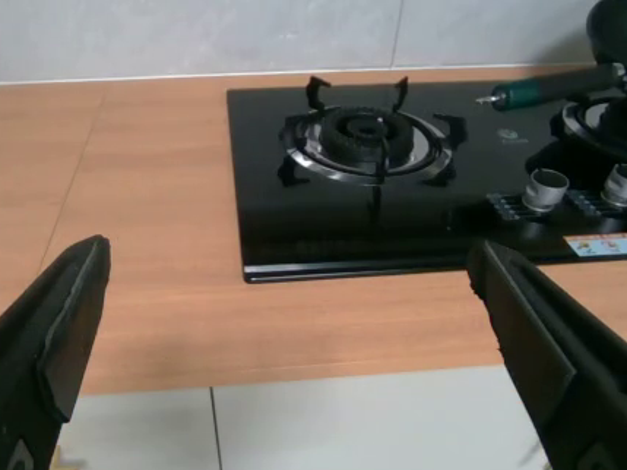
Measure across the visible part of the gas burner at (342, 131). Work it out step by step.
Actual size ≈ 22.2 cm
Endpoints: (281, 131), (440, 131)
Size in the image = 440 − 281 = 159 px
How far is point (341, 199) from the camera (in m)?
0.558
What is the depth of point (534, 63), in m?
0.877
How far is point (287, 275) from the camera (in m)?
0.472
